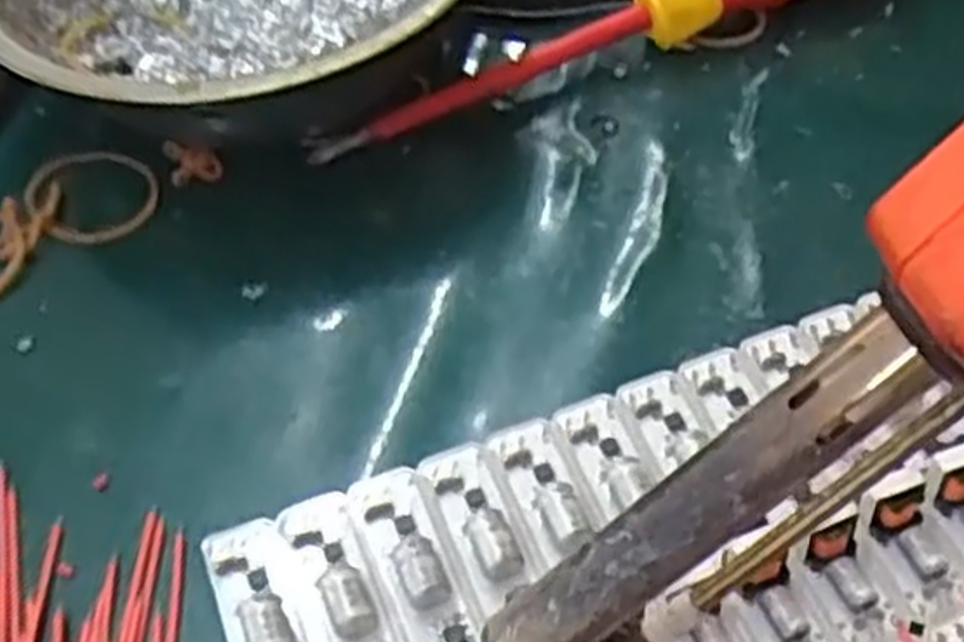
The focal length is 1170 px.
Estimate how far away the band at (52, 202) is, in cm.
29.1
